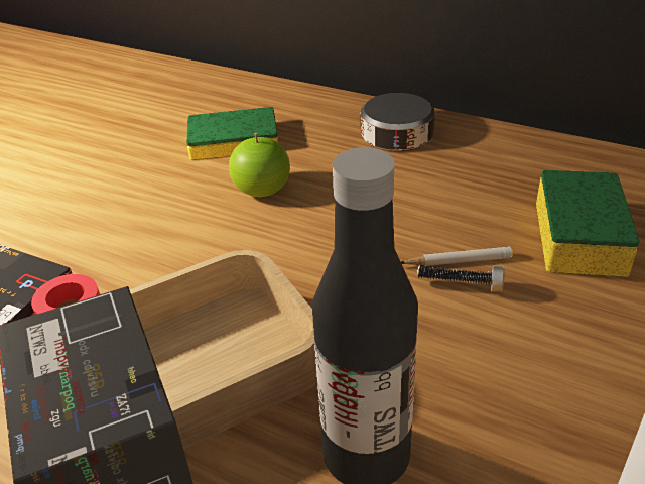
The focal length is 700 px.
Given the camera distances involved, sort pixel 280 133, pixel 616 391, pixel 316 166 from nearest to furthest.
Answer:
pixel 616 391, pixel 316 166, pixel 280 133

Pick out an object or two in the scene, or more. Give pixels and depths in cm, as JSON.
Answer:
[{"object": "sponge", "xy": [586, 224], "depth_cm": 60.2}, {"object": "pen", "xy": [461, 256], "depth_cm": 62.4}, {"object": "bottle", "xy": [365, 329], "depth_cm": 36.8}]

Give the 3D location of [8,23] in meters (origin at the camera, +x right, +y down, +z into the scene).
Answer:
(-0.547, -0.380, 1.216)

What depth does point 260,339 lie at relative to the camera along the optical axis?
0.56 meters

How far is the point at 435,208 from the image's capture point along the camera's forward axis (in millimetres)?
699

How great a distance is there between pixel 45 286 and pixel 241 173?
212 millimetres

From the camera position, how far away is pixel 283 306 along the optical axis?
0.57 meters

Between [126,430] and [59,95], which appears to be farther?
[59,95]

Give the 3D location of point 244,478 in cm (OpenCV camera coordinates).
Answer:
(-5.2, 15.8, 46.7)

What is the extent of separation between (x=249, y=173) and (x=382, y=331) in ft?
1.17

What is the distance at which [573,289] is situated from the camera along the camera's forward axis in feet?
1.96

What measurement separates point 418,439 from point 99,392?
0.841 ft

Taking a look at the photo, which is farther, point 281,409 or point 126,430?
point 281,409

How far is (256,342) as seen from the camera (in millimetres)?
561

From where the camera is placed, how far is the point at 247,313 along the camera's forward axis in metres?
0.59

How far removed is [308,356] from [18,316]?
0.860 ft

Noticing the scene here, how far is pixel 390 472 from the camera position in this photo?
0.45 meters

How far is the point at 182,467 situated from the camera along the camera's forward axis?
12.04 inches
